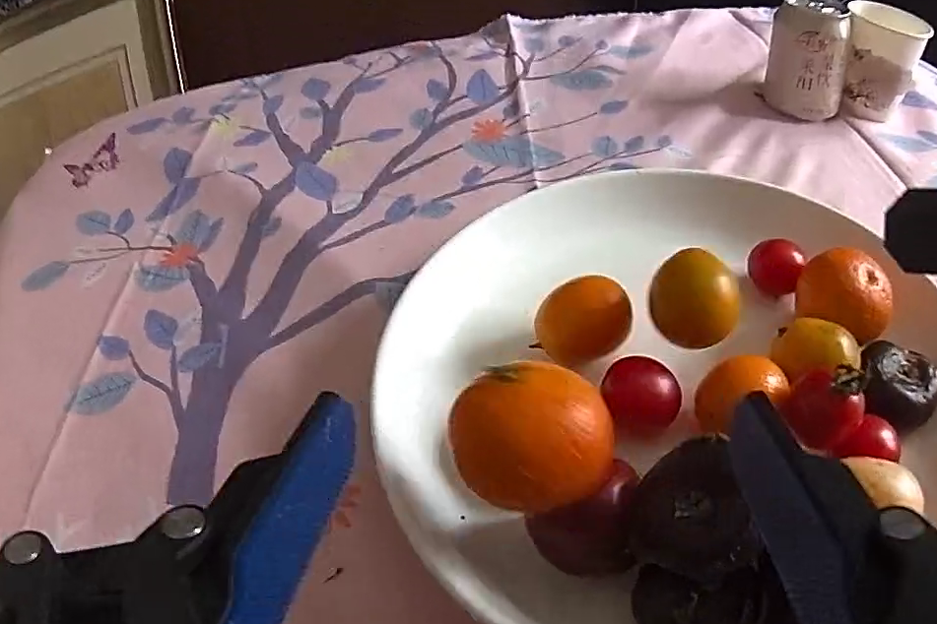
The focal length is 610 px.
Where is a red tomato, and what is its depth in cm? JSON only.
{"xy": [639, 392], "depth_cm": 21.7}
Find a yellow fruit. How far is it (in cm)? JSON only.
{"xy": [809, 343], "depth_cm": 21.8}
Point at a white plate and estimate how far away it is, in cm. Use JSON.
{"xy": [464, 316], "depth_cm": 26.1}
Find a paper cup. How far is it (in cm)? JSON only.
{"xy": [886, 36], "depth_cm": 38.6}
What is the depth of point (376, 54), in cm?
53.7
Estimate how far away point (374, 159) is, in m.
0.405
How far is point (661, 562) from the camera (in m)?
0.152
